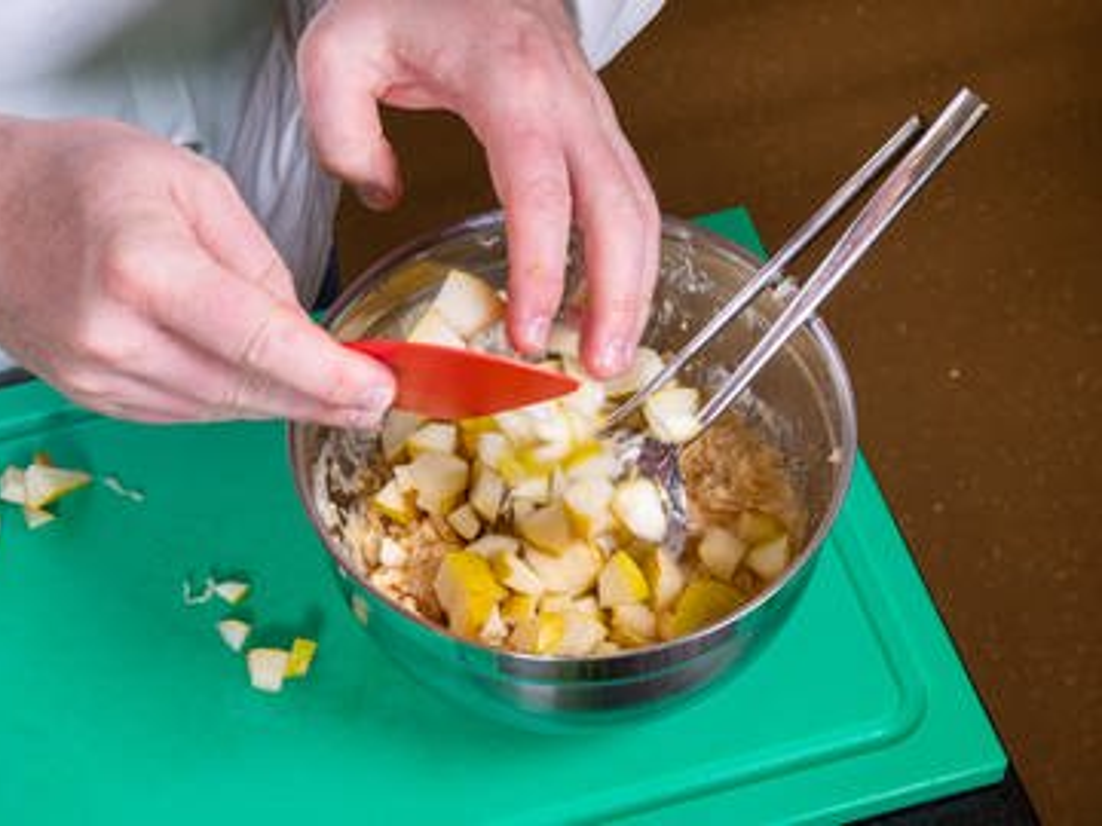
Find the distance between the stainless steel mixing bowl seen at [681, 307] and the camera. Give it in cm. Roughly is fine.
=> 98
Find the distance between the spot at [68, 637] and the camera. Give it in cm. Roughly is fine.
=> 101
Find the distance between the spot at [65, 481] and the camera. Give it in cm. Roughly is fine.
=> 104
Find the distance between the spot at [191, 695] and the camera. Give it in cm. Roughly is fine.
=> 99
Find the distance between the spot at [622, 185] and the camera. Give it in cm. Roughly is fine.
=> 88
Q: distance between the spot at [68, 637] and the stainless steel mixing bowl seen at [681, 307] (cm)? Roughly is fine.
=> 27
